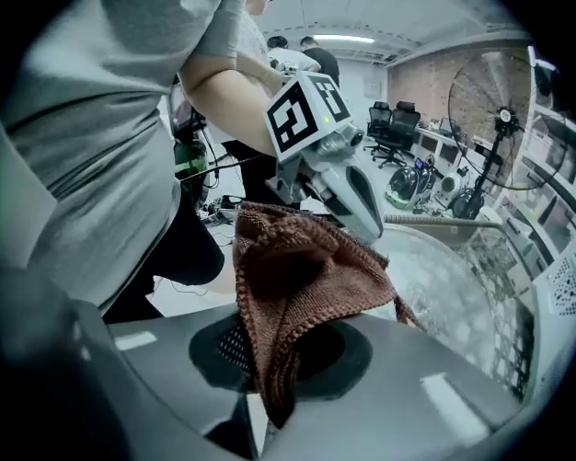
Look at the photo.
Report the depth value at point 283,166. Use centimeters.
14.4cm
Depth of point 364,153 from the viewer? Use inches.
93.5in
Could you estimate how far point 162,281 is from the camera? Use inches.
34.3in
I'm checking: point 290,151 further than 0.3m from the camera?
Nope
